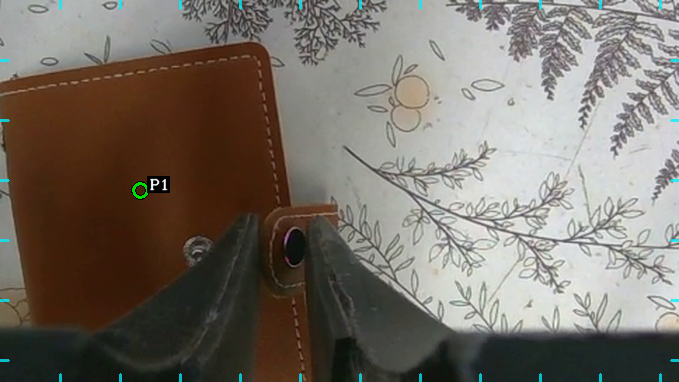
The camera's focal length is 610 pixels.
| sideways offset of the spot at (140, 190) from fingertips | Left: 37 millimetres. |
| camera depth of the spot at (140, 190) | 160 millimetres. |
